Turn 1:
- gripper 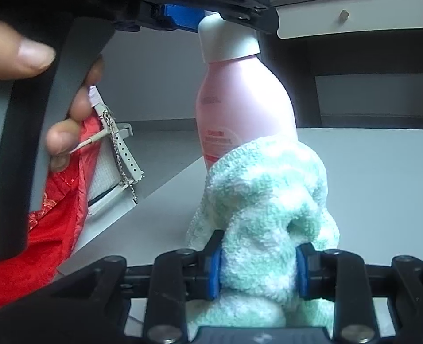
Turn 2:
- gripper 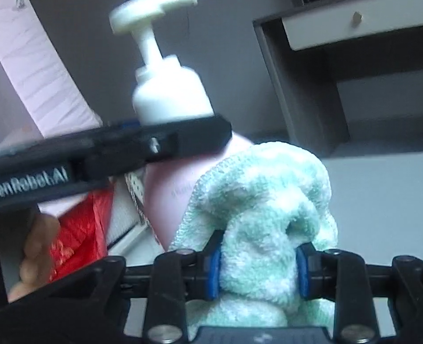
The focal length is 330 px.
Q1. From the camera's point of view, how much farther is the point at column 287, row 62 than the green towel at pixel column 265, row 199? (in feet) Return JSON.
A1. {"answer_ft": 3.7}

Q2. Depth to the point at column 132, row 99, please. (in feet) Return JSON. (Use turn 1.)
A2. {"answer_ft": 8.5}

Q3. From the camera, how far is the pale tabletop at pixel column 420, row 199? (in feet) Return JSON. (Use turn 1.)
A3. {"answer_ft": 0.8}

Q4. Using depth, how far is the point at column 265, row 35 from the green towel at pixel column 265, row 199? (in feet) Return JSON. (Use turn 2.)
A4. {"answer_ft": 3.8}

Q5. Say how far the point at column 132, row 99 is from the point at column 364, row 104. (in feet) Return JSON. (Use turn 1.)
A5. {"answer_ft": 5.8}

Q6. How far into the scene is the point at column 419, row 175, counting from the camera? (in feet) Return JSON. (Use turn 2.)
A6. {"answer_ft": 1.0}

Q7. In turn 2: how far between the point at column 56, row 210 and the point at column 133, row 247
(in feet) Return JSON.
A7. {"answer_ft": 0.8}

